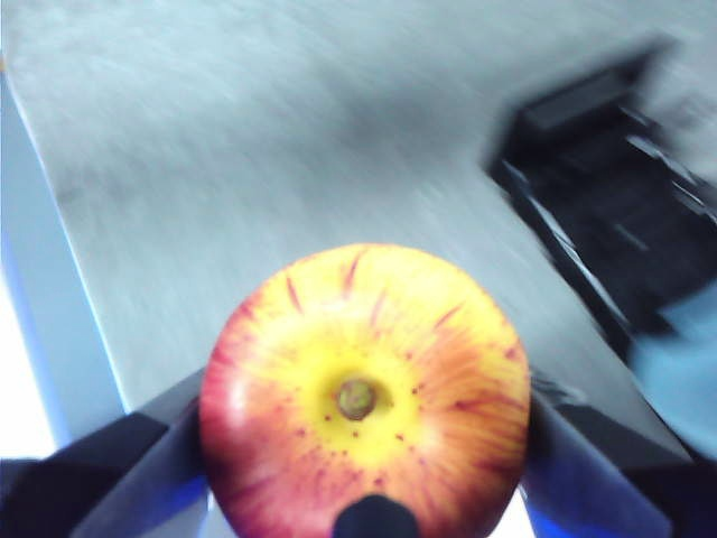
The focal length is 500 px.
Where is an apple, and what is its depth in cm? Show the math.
Location: (366, 374)
Edge pixels: (202, 391), (529, 391)
Apparent size = 529 - 202 = 327 px
Physical size ≈ 6.5 cm
Distance from the camera = focal length · physical size / apparent size = 500 · 6.5 / 327 = 9.9 cm
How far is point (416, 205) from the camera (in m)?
0.372
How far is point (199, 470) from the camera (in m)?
0.110
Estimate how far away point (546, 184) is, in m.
0.341
